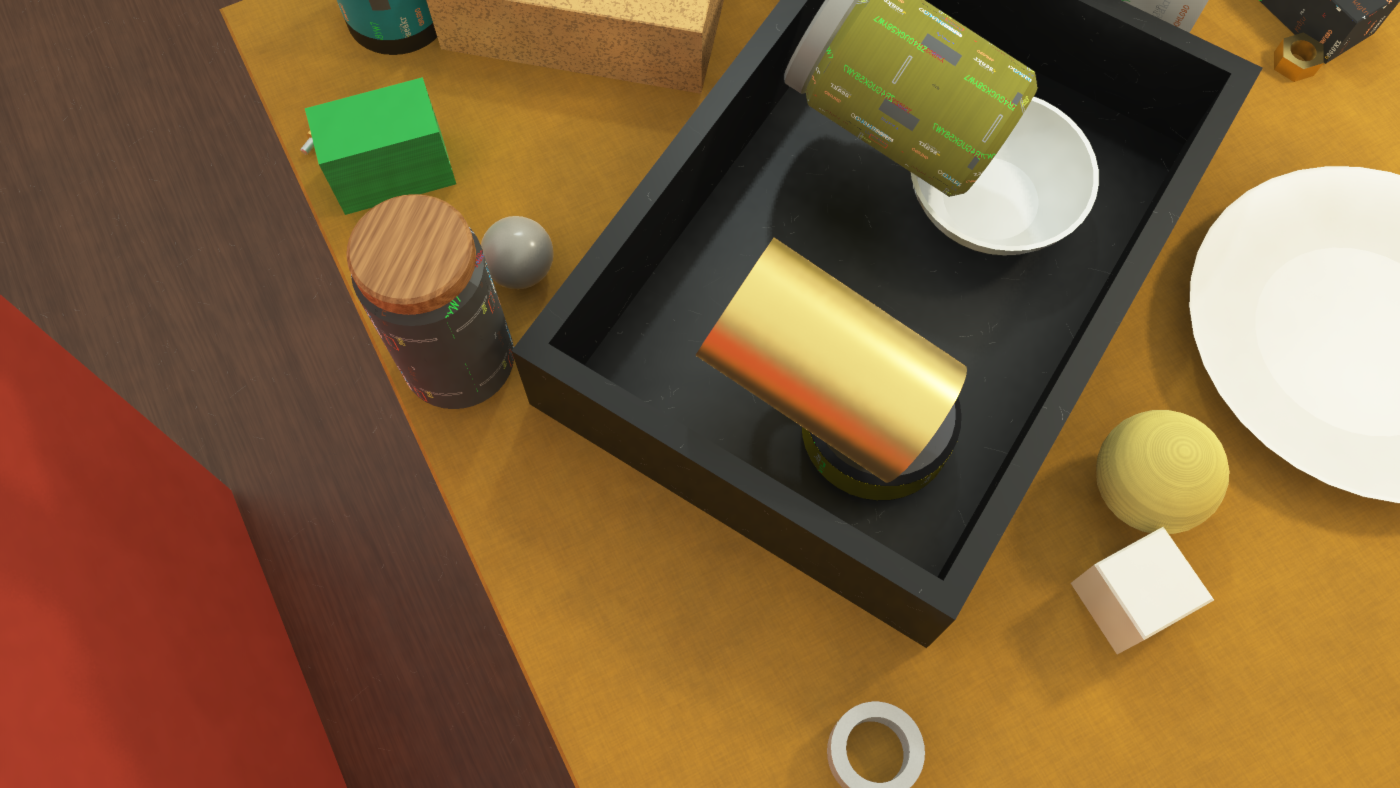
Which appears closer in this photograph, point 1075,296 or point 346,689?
point 1075,296

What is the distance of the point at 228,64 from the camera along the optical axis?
1648 mm

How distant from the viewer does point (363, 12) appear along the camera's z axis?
743 millimetres

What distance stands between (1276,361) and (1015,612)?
22.2 cm

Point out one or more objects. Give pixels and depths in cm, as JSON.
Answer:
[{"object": "nut", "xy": [1301, 49], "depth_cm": 77.9}]

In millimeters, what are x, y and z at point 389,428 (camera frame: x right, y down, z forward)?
(-377, 42, 1446)

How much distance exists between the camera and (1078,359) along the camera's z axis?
618mm

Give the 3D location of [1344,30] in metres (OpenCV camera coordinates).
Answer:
(0.408, -0.230, 0.754)

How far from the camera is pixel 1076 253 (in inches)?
28.49

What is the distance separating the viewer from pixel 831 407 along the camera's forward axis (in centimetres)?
56.4

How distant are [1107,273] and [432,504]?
0.915m

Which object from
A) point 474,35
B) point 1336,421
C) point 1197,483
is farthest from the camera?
point 474,35

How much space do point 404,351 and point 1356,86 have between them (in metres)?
0.628

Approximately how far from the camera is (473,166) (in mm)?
748

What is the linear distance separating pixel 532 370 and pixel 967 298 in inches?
10.48

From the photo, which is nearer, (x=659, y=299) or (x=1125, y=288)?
(x=1125, y=288)

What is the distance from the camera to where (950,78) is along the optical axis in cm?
63.0

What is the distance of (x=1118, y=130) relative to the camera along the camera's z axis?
75.8cm
